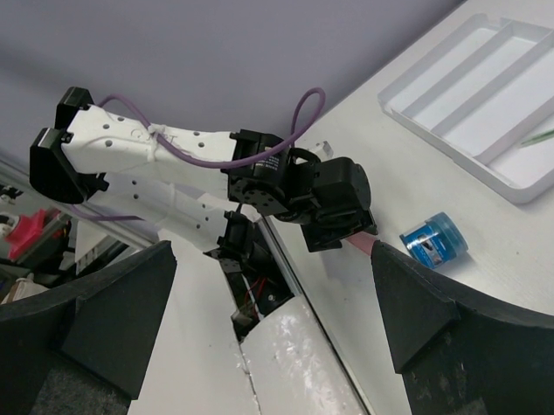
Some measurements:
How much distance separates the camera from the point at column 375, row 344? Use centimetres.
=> Roughly 48.9 cm
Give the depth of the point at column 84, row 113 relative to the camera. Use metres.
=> Roughly 0.383 m
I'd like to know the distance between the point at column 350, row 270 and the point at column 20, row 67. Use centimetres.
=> Roughly 65.6 cm
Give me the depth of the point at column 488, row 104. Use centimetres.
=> Roughly 57.9 cm
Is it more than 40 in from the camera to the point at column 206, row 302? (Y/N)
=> N
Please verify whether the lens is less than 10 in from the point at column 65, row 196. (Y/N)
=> N
